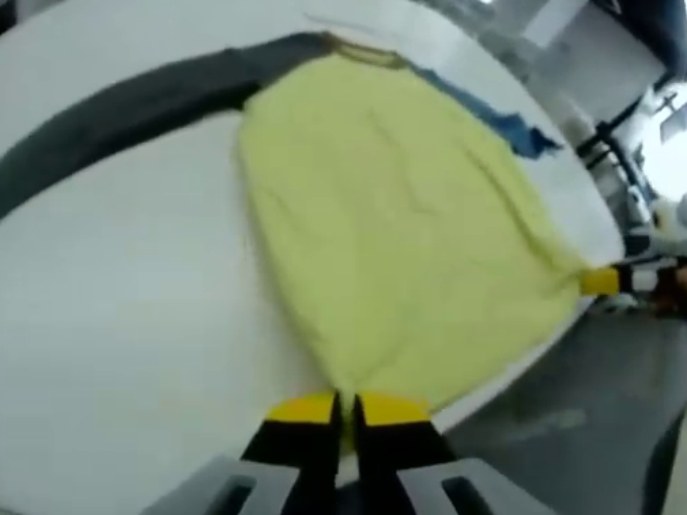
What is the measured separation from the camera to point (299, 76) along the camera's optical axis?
0.837 ft

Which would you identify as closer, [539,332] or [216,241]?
[216,241]

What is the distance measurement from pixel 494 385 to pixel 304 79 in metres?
0.323

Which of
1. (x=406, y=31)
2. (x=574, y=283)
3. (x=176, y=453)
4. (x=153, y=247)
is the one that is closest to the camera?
(x=176, y=453)

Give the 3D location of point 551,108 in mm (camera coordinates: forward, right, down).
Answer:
(3421, 3461, -2552)

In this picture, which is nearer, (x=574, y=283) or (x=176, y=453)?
(x=176, y=453)

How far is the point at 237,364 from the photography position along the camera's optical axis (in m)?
0.135

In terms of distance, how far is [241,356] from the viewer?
0.138 metres

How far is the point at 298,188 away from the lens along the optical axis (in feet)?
0.587

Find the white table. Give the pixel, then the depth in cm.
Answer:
[102,306], 11.8 cm

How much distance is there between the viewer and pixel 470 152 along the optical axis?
289 mm

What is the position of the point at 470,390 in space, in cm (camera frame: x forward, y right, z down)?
(16.8, 8.6, 9.0)

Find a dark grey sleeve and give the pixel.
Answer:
(102,116)

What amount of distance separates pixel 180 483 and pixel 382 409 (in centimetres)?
11.4

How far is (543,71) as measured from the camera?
3205 mm

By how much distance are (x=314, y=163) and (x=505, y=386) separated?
0.221m

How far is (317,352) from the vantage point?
0.482 ft

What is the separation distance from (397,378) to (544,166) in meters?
0.480

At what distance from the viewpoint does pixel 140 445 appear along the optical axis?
96mm
